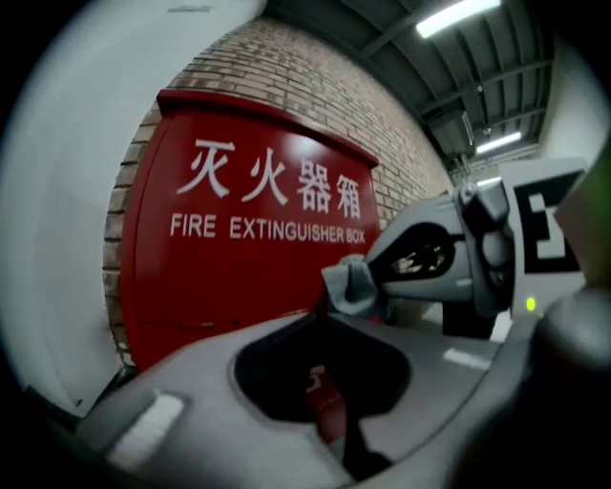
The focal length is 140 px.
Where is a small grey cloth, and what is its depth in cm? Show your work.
Pixel: (353, 290)
Opposite edges: (332, 306), (374, 283)
Span in pixels = √((374 - 332)² + (306 - 283)²) = 48 px
Actual span ≈ 4.2 cm
Depth = focal length × actual span / span in pixels = 140 × 4.2 / 48 = 12.2 cm
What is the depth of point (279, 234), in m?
0.146
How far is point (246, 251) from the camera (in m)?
0.127
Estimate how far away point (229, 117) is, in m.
0.124
